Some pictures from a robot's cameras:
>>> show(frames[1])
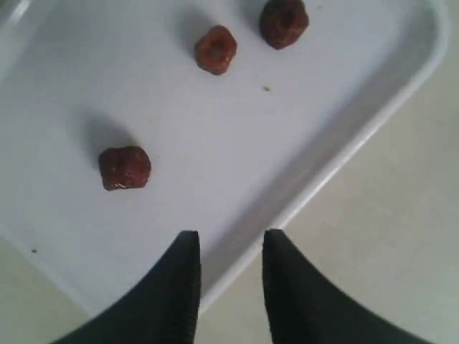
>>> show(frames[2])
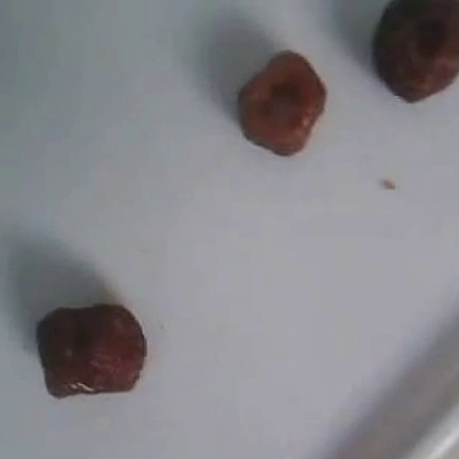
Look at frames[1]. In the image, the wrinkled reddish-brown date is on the left.
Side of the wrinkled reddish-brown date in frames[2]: left.
